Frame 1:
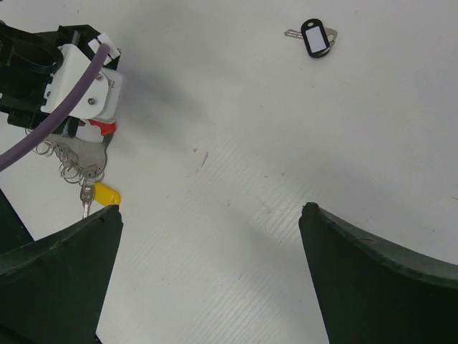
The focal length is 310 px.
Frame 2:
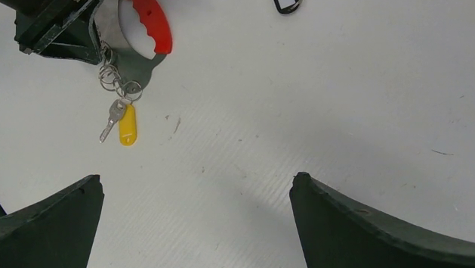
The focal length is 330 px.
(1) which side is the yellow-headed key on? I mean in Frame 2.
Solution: left
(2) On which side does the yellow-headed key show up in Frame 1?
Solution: left
